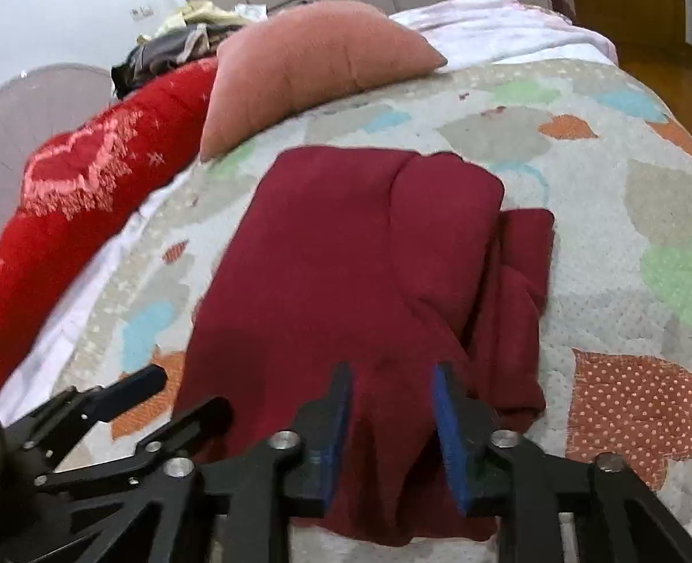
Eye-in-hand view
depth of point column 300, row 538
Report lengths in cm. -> 14.5 cm.
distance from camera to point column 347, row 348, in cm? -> 15.4 cm.
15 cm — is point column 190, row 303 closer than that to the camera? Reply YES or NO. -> NO.
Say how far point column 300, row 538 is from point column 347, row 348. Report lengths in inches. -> 4.2 in.
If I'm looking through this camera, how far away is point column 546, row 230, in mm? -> 197 mm.
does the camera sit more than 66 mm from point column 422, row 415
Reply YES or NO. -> YES.
